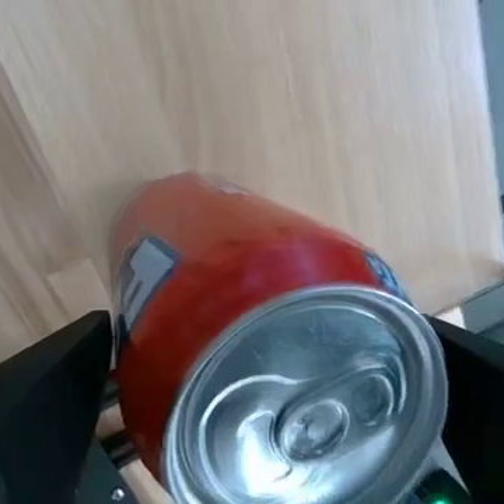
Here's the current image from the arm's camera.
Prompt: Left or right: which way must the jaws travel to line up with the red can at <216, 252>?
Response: left

